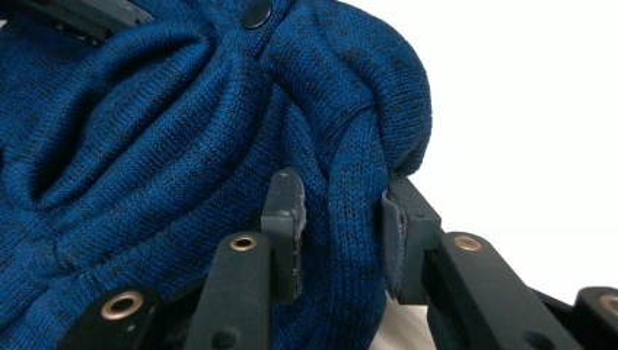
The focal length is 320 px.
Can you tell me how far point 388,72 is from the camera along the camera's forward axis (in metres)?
0.086

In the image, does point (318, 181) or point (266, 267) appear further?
point (318, 181)

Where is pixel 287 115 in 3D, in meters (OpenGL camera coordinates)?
(-0.007, 0.019, -0.103)

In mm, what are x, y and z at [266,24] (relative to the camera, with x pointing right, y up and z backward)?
(-16, 57, -120)

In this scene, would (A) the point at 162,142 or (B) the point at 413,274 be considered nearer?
(B) the point at 413,274

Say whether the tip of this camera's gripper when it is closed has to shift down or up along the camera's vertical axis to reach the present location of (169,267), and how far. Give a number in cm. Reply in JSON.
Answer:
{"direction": "down", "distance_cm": 2.2}

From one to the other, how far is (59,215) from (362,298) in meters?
0.095

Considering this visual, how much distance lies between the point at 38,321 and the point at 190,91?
3.32 inches

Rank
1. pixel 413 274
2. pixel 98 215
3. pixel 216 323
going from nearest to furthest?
1. pixel 216 323
2. pixel 413 274
3. pixel 98 215

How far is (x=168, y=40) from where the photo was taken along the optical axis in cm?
9.7

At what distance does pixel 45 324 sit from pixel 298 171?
0.294 feet

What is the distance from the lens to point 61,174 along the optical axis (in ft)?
0.383

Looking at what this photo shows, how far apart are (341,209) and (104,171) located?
0.087m

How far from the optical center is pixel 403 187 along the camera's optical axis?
0.278 ft

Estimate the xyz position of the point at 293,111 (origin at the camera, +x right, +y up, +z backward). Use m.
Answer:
(-0.005, 0.020, -0.102)

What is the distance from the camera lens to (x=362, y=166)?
0.085 metres

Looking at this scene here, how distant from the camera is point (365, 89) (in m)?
0.088

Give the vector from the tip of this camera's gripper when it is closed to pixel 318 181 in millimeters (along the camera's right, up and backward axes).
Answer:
(-6, 5, 21)

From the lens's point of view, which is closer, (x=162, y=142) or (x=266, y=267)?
(x=266, y=267)

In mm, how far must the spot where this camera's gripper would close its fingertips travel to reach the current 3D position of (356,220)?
30

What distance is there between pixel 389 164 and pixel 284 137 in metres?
0.035

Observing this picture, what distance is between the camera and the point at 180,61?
0.307 ft

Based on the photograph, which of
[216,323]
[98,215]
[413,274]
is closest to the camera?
[216,323]

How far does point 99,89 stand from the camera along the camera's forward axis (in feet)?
0.340

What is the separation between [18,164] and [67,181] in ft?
0.086

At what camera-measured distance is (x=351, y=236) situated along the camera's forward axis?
83 mm

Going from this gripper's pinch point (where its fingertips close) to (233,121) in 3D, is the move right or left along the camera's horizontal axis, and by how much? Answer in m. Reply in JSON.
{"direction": "left", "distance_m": 0.035}
